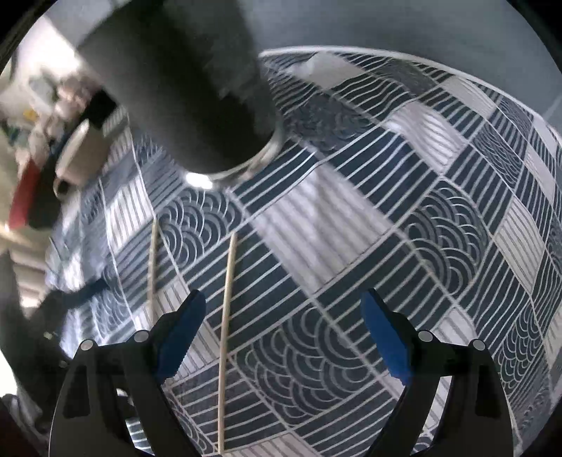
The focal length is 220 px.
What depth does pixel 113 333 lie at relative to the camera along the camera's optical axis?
16.0 cm

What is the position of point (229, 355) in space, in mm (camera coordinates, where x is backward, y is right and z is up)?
(-135, -37, -87)

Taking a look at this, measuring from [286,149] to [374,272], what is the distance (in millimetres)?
124

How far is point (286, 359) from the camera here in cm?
12.8

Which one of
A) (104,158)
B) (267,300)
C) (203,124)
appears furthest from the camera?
(104,158)

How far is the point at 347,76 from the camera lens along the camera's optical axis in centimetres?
19.7

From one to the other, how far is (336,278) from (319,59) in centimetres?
27.5

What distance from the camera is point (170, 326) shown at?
76mm

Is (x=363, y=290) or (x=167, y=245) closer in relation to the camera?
(x=363, y=290)

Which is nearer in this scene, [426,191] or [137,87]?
[137,87]

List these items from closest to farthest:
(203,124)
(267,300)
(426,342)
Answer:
(426,342), (203,124), (267,300)

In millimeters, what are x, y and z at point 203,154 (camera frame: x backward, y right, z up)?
(-150, -58, 61)

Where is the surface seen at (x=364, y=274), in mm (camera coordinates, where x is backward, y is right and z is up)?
(-134, 56, -26)

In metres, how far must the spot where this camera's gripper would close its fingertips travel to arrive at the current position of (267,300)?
0.019

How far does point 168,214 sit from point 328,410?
0.210m

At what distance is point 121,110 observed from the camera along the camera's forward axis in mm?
319

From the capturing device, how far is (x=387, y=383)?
0.351ft

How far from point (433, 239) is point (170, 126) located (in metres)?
0.200

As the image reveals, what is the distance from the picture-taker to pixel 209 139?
0.136 meters

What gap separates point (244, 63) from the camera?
101 millimetres

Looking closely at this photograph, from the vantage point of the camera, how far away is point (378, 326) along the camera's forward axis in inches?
3.38

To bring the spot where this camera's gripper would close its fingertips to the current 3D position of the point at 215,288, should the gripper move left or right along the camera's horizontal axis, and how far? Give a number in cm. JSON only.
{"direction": "left", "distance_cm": 4.9}

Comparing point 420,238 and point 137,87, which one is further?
point 420,238

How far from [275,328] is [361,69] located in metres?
0.297

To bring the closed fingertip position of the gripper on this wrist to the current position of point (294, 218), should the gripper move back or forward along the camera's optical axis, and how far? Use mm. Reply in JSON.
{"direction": "forward", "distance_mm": 27}

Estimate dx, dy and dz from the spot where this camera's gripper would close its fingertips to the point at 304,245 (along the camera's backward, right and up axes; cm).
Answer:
(-2.0, 1.6, 2.9)

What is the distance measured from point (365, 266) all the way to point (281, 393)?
0.106 meters
